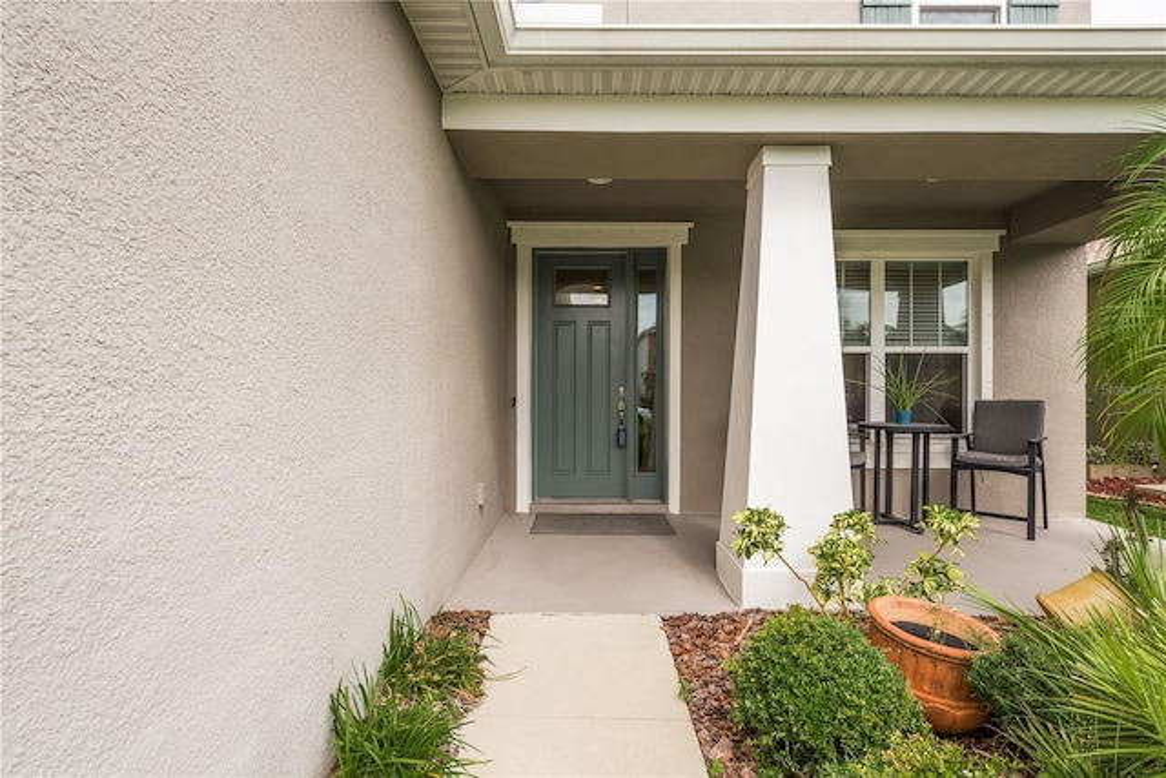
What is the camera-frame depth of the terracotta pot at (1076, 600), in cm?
206.5
